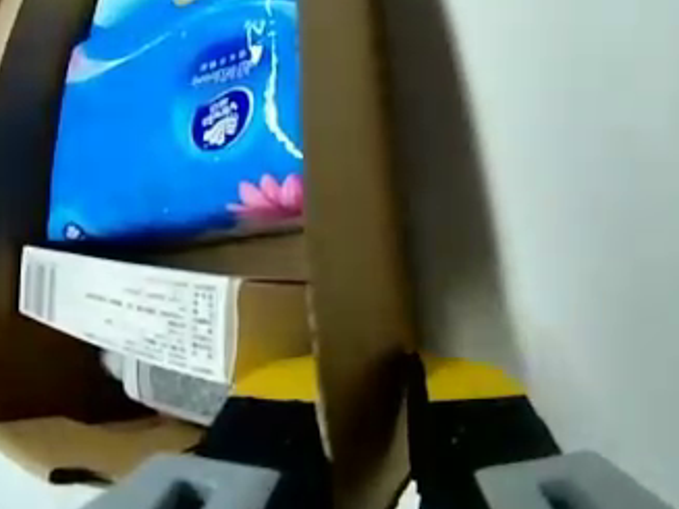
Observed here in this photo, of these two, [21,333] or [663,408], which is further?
[21,333]

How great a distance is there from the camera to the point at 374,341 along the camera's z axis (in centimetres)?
10.9

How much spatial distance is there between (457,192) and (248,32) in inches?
3.60

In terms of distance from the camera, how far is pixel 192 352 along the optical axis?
11.1 centimetres

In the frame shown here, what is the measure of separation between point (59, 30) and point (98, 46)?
0.133ft

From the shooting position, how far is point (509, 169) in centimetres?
14.6

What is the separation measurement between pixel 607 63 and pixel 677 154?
1.78 inches

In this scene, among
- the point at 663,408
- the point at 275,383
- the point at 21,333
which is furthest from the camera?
the point at 21,333

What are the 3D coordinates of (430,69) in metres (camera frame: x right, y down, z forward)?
(0.037, -0.073, 0.160)

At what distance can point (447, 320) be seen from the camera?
15.1cm

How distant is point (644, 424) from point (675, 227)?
0.072 metres

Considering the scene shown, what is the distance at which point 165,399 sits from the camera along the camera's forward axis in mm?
157

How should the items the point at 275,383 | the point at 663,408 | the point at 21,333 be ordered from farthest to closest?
the point at 21,333 > the point at 663,408 > the point at 275,383

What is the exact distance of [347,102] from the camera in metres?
0.109

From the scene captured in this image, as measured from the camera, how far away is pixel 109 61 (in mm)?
150

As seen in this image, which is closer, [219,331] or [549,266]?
[219,331]

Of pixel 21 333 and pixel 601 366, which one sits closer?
pixel 601 366

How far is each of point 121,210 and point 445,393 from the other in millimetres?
121

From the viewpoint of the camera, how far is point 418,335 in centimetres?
15.3

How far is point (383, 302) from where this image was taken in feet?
0.395

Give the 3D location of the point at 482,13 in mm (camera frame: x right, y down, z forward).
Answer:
(60, -98, 153)

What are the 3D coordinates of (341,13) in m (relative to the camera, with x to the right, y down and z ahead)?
(0.000, -0.068, 0.111)

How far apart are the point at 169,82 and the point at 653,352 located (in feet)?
0.627
